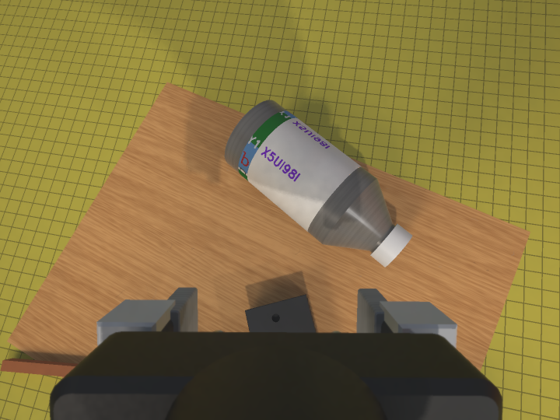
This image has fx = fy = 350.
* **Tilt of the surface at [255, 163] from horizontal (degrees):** 43
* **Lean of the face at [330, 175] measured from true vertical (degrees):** 83
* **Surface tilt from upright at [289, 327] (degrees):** 90
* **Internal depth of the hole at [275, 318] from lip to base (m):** 0.005
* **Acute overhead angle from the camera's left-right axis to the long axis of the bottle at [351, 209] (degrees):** 42
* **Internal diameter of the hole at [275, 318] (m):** 0.006
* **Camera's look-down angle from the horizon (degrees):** 75
